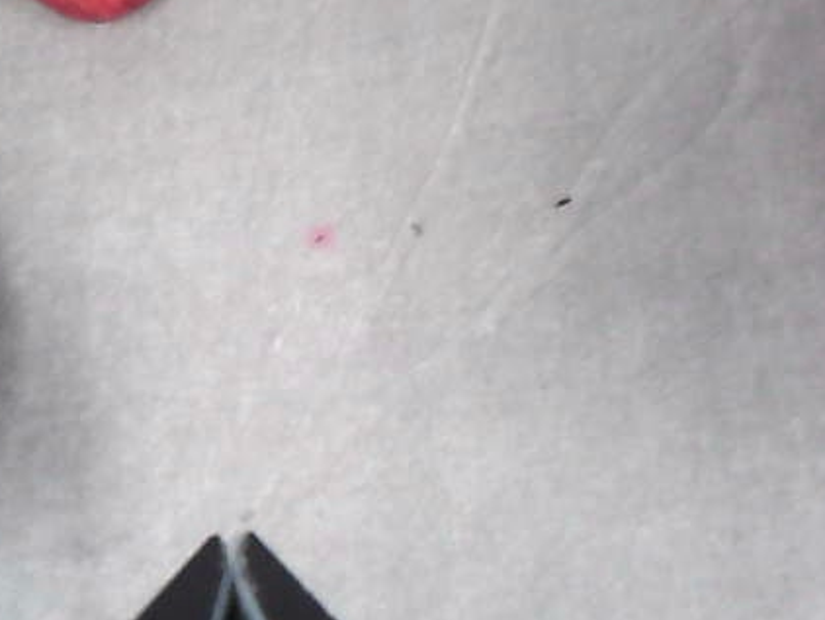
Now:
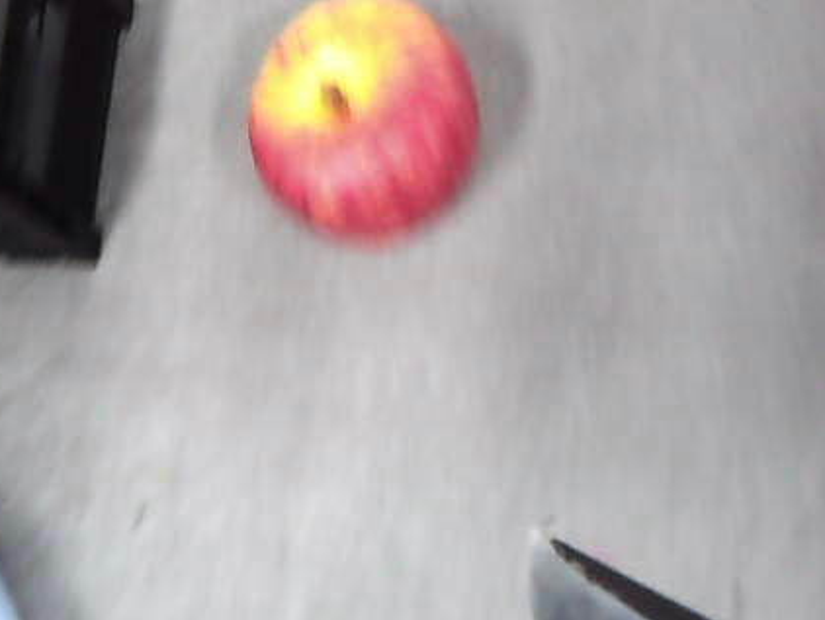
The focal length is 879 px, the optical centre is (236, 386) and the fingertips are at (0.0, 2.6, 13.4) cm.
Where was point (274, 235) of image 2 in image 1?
[35, 38]
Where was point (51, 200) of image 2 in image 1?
out of view
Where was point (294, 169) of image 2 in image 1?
out of view
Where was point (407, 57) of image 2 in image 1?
out of view
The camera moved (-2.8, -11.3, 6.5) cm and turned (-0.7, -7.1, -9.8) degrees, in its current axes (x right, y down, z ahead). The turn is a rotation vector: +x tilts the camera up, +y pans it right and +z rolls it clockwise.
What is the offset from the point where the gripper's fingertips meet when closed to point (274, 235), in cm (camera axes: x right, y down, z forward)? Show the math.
In image 1: (35, 38)
Lens distortion: small
Without the rotation = (35, 38) rotated by (0.7, 7.1, 9.8) degrees = (208, 12)
Parallax in y = 12 - 235 = -223 px
Pixels from centre = 12 - 386 = -374 px
Depth = (focal length * move down - pixels from centre * move ahead) / parallax = (879 * (-11.3) - (-374) * 6.5) / (-223) = (-9932.7 - (-2431)) / (-223) = -7501.7 / (-223) = 33.6 cm
Right of the camera = (x - centre x) * depth / focal length = (274 - 236) * 33.6 / 879 = 1.5 cm
Down from the camera = (y - centre y) * depth / focal length = (235 - 386) * 33.6 / 879 = -5.8 cm
Offset = (right, down, depth) - fingertips = (1.5, -5.8, 33.6) - (0.0, 2.6, 13.4) = (1.5, -8.4, 20.2) cm
Between the fingers? no
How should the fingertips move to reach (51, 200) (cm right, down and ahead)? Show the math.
In image 1: out of view, so can't triangulate
Depth: about 33.4 cm
Right of the camera = (x - centre x) * depth / focal length = (51 - 236) * 33.4 / 879 = -7.0 cm
Down from the camera = (y - centre y) * depth / focal length = (200 - 386) * 33.4 / 879 = -7.1 cm
Offset = (right, down, depth) - fingertips = (-7.0, -7.1, 33.4) - (0.0, 2.6, 13.4) = (-7.0, -9.7, 20.0) cm
Between the fingers? no
